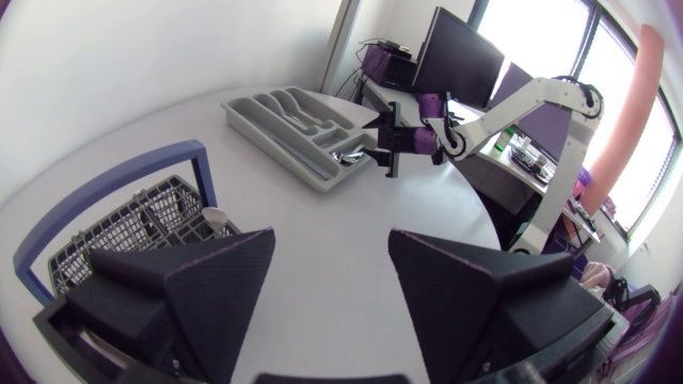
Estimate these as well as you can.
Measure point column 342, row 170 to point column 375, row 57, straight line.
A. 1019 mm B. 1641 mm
A
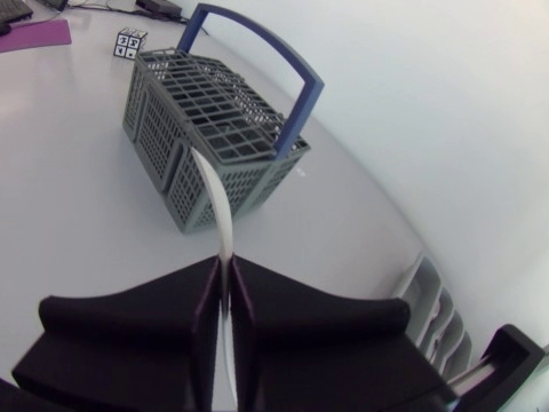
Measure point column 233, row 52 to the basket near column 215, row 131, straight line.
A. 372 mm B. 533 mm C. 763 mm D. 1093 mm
C
